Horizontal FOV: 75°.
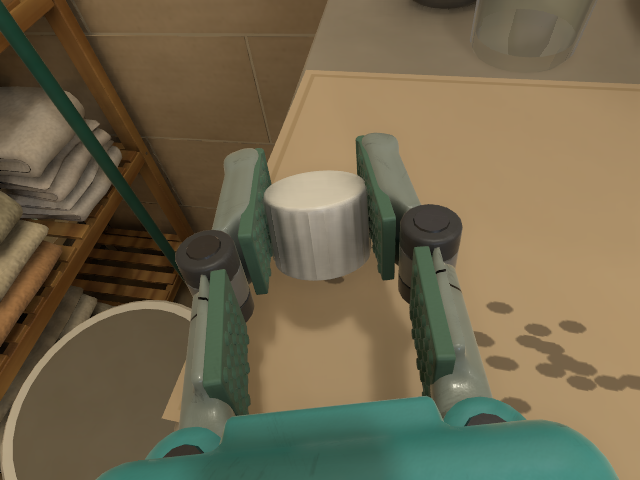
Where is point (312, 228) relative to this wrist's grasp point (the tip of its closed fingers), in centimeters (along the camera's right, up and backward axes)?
(-0.1, -1.1, 1.8)

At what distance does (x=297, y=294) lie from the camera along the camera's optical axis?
7.19 inches

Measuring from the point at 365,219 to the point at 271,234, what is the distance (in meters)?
0.029

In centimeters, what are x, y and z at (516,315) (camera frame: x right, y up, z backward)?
(7.9, -3.0, -16.8)

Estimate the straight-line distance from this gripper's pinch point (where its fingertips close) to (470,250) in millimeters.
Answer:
89

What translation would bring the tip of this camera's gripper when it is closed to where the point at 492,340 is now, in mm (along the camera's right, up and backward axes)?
(69, -53, -27)

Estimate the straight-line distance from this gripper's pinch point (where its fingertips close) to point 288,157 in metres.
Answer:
0.106

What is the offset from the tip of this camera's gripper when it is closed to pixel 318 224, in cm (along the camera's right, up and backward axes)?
(0.1, -1.0, 1.8)

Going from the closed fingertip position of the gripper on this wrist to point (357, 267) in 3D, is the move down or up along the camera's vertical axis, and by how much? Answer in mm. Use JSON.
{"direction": "down", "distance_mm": 22}

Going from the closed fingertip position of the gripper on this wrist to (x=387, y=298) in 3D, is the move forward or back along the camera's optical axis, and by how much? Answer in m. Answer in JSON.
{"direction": "forward", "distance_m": 0.042}

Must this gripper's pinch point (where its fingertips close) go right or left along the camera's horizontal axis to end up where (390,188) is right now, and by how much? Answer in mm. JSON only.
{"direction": "right", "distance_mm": 21}

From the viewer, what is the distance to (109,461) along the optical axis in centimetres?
44.7

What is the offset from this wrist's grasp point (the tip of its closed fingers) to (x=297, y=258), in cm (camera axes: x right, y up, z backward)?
(-0.5, -2.0, 1.1)

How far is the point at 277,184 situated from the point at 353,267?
0.037m

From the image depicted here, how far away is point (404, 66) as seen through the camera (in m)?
0.278

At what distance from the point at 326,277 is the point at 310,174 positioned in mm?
37

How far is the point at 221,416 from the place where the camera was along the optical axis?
3.15 inches

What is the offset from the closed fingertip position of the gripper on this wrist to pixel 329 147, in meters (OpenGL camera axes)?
(0.007, 0.039, -0.101)

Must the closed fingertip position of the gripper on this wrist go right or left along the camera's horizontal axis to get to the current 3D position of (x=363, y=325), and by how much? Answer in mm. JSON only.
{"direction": "right", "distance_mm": 19}

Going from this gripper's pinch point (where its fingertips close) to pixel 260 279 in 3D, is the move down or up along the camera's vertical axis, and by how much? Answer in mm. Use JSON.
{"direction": "down", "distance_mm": 25}
